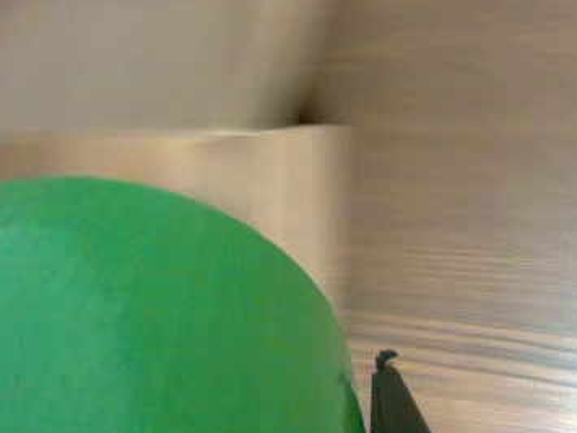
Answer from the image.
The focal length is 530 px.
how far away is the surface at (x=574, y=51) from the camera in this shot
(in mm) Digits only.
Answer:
225
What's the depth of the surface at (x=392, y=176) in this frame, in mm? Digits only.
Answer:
272
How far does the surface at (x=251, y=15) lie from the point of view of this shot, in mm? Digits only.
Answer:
282
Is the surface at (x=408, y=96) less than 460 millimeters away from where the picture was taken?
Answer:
Yes.
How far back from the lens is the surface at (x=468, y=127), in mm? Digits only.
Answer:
251
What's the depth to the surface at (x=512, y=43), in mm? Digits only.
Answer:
234
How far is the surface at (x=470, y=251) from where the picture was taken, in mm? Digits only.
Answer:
265
